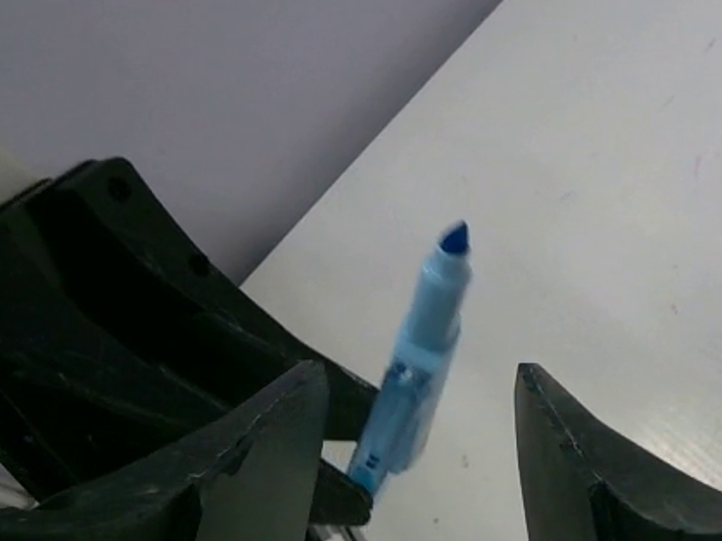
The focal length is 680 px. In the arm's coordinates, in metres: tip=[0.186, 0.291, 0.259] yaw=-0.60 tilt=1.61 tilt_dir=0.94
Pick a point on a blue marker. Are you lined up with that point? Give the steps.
Blue marker: at (391, 443)
Spot straight below the gripper: (416, 379)
Offset right in the picture ≈ -0.018 m
Offset up in the picture ≈ -0.002 m
Picture right, in the arm's axes = (cos(yaw), sin(yaw)) = (cos(-0.60), sin(-0.60)) = (0.825, -0.565)
Picture up, in the arm's axes = (-sin(yaw), cos(yaw)) = (0.565, 0.825)
Move = offset right * picture right + offset up * picture up = -0.018 * (0.825, -0.565) + (-0.002) * (0.565, 0.825) = (-0.016, 0.009) m
New position = tip + move = (0.186, 0.291) + (-0.016, 0.009) = (0.170, 0.300) m
Length of the move = sqrt((-0.016)^2 + 0.009^2) = 0.018 m
Lined up (within 0.02 m)? 0.018 < 0.02, so yes
